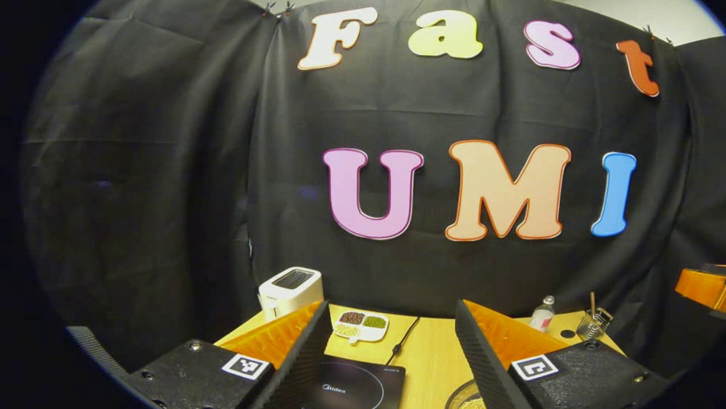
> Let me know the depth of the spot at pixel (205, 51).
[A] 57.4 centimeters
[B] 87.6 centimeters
A
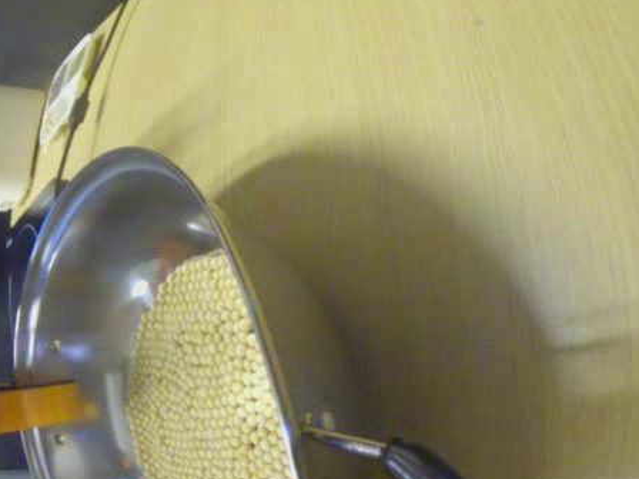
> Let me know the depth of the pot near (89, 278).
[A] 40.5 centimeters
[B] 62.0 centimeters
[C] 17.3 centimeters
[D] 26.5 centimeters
D
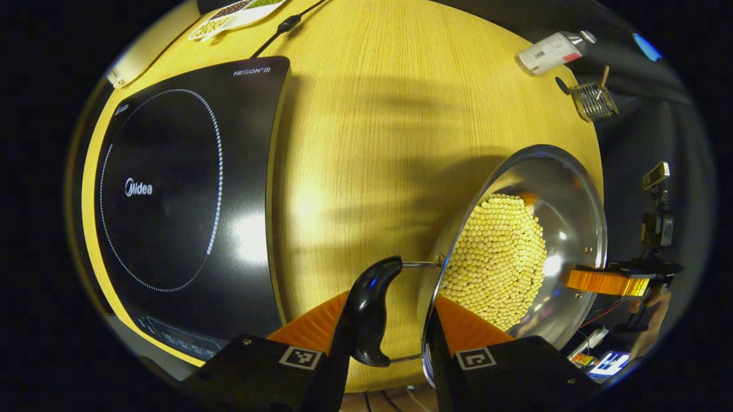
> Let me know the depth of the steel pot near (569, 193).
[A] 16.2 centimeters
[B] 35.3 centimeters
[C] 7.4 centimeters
A
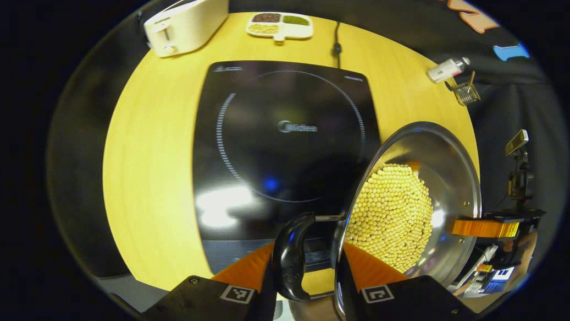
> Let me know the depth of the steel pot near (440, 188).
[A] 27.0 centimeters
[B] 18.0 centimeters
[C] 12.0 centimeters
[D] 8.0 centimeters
B
